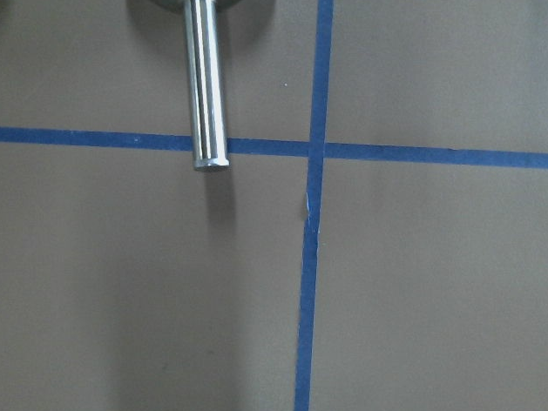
1. Distance of the spot at [165, 131] from the lens? Round it.
10 in.
2. How far does the camera sit from the spot at [346, 160]? Round it.
10 in.
3. I'd like the distance from the camera to the spot at [26, 26]. Round it.
10 in.
4. Estimate how far from the lens the spot at [314, 160] is. Round it.
10 in.
5. Guess how far the spot at [3, 136] is from the lens. Round it.
11 in.
6. Estimate the camera's range to the spot at [170, 102]. Round it.
10 in.
